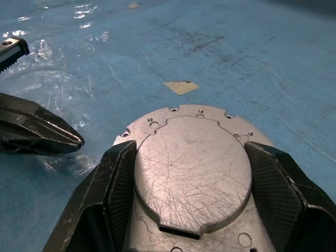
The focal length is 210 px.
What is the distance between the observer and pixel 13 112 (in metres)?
0.115

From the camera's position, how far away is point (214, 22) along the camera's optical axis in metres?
0.320

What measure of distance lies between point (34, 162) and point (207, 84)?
0.170 meters

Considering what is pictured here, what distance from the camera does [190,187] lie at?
8.7 centimetres

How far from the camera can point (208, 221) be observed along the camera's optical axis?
0.255 ft

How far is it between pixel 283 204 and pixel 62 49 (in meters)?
0.308

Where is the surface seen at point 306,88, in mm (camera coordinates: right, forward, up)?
(141, 204, 38)

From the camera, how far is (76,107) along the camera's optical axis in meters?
0.199

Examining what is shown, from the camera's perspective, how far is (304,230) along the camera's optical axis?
0.062m

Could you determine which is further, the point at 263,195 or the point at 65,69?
the point at 65,69

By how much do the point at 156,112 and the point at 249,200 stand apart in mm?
70

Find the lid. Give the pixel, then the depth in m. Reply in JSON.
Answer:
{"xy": [192, 174], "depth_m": 0.092}

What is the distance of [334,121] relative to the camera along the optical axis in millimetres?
175

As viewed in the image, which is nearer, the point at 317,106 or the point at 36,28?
the point at 317,106

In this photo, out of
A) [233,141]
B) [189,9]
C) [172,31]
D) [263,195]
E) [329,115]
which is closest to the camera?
[263,195]

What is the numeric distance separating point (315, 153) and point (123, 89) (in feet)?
0.582

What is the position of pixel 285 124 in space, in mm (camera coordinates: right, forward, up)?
(102, 175, 2)

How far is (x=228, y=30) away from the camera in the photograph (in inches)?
11.76
